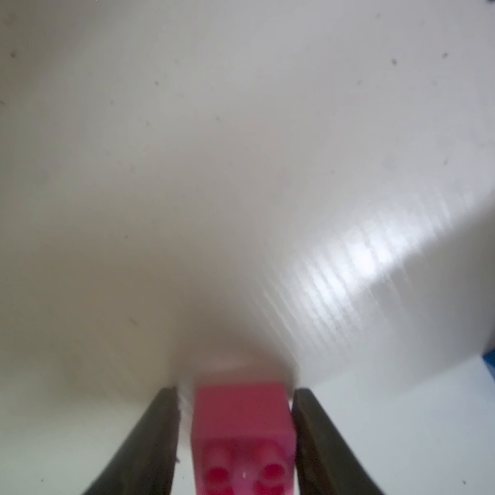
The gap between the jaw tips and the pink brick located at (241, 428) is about 17 mm.
